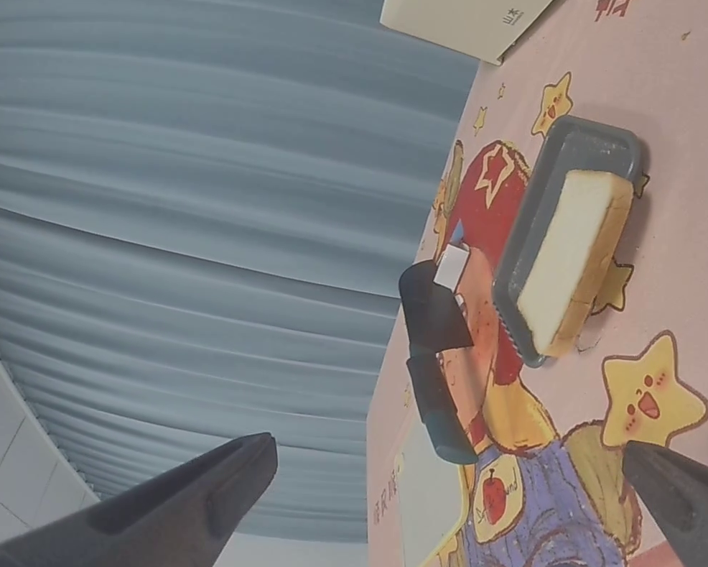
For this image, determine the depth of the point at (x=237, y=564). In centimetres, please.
294.9 cm
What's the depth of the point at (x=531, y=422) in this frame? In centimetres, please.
22.9 cm
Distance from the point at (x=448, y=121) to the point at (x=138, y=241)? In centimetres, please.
111.3 cm
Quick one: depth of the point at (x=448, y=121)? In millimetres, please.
977 mm
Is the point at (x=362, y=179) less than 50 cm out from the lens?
nope
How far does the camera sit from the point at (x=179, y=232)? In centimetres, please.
126.4 cm
